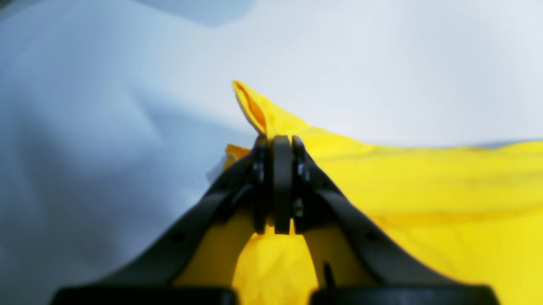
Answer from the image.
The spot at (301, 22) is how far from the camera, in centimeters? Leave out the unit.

23.7

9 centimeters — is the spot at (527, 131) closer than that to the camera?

No

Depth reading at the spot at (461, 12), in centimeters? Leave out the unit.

23.6

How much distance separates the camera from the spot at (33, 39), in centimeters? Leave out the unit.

24.1

